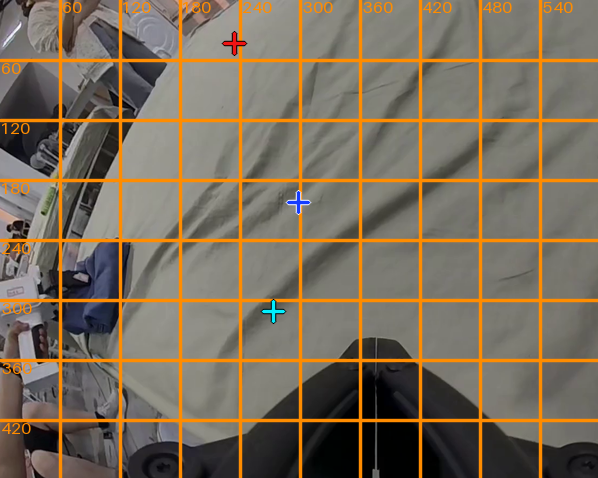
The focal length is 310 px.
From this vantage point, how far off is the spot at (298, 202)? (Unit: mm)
295 mm.
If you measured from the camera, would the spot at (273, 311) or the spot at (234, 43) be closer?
The spot at (273, 311).
